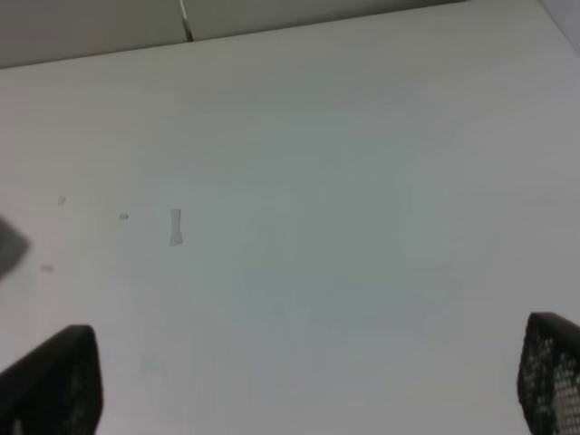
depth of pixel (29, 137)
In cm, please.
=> Roughly 57.5 centimetres.
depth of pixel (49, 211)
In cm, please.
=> Roughly 50.5 centimetres.
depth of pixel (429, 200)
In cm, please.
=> Roughly 47.0 centimetres.
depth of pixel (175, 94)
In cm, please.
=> Roughly 59.9 centimetres.
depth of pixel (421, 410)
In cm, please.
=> Roughly 36.0 centimetres.
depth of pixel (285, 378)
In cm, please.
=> Roughly 38.2 centimetres.
